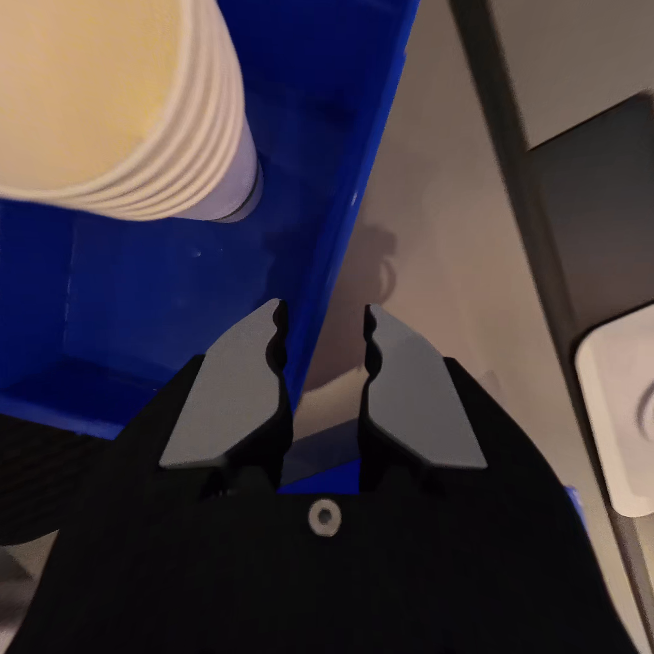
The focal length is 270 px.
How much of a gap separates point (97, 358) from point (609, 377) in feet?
1.51

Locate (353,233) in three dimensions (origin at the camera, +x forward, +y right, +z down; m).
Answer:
(0.222, 0.022, -0.076)

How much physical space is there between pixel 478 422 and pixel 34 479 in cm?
36.2

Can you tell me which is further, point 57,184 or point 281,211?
point 281,211

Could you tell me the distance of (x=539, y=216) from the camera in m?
0.22

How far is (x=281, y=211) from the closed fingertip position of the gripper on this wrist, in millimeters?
114

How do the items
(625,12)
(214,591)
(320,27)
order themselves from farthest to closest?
1. (625,12)
2. (320,27)
3. (214,591)

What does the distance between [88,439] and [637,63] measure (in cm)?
52.0

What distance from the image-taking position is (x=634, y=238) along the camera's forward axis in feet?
0.75

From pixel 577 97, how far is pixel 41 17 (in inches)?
11.97

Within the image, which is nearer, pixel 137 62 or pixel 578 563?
pixel 578 563

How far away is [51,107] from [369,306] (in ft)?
0.40

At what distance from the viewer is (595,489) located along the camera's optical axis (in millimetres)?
287

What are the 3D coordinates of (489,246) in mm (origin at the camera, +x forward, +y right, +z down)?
(227, 135, -67)

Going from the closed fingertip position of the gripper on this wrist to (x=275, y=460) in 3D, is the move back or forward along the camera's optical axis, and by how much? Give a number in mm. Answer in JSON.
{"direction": "back", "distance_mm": 67}

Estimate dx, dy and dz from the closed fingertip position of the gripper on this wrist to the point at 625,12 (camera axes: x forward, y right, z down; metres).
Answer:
(0.047, 0.207, -0.208)

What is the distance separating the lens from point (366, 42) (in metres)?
0.14

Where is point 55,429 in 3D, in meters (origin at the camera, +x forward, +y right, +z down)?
(0.234, -0.231, 0.087)

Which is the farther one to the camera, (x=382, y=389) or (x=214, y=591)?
(x=382, y=389)

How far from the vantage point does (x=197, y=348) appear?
239mm

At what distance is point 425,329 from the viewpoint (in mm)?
243

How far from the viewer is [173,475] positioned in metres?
0.06

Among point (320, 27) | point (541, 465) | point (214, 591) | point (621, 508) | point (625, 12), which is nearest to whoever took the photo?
point (214, 591)

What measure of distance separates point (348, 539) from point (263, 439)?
0.03m

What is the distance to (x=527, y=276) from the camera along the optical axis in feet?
0.77

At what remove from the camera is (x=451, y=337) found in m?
0.24

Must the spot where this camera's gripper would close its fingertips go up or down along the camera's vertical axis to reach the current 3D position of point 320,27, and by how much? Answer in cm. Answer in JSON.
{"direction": "up", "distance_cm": 14.1}
